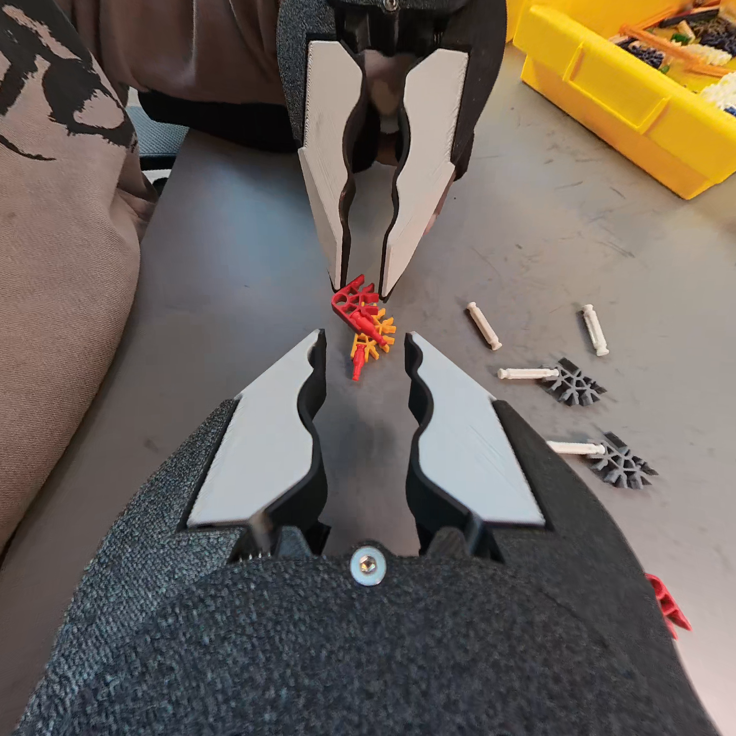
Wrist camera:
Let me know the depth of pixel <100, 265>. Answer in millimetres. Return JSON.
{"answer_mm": 169}

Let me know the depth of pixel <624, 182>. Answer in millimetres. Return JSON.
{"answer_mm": 245}

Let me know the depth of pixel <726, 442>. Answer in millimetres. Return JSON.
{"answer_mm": 170}

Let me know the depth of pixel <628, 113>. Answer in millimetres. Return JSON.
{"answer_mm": 226}

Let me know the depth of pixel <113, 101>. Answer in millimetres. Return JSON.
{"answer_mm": 193}

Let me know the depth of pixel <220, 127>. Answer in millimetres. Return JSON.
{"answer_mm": 247}

